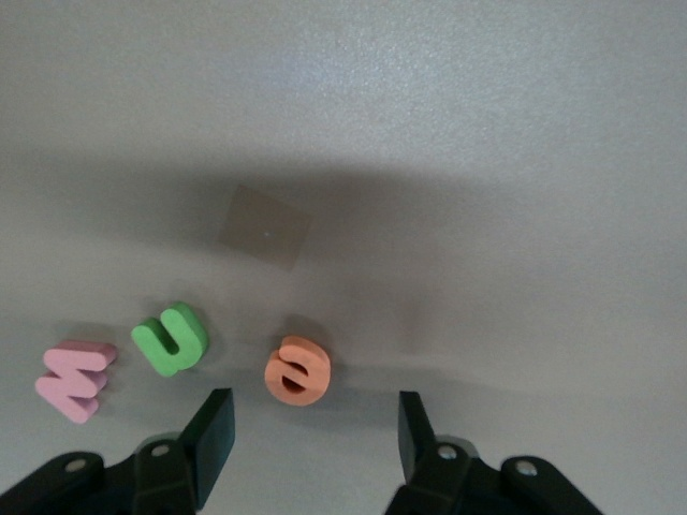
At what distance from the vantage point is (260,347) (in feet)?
0.551

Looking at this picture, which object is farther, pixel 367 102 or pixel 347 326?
pixel 347 326

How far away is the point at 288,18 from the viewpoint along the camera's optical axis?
0.136 meters

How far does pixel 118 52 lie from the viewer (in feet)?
0.462

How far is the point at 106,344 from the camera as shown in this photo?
0.557 feet

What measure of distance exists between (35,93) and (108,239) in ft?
0.183

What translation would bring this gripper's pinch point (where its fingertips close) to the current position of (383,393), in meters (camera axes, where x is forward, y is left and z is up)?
(0.007, -0.026, 0.004)

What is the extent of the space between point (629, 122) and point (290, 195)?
12.0cm

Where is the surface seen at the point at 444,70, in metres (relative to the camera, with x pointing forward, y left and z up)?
(0.138, -0.033, 0.063)

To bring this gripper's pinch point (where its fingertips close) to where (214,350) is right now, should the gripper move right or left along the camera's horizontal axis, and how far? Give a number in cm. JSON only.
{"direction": "left", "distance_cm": 4.3}

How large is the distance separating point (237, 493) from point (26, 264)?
0.433 feet

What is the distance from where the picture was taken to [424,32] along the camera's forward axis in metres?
0.135

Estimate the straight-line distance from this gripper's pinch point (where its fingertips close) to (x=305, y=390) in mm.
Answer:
10

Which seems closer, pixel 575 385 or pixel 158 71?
pixel 158 71

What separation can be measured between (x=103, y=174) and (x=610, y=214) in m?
0.185

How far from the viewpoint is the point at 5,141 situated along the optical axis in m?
0.150

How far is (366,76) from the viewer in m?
0.140

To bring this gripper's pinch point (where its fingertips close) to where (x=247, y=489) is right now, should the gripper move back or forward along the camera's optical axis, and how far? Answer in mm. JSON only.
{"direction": "forward", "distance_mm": 23}

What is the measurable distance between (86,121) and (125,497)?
12.3cm

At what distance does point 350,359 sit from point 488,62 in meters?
0.119

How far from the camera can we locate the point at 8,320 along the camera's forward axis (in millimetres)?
170

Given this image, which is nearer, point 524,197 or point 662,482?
point 524,197

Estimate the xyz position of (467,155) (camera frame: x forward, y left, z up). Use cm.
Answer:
(14.5, -4.2, 3.7)

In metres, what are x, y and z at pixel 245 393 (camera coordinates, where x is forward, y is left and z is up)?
(0.174, 0.042, -0.056)

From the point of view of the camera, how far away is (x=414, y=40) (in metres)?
0.136
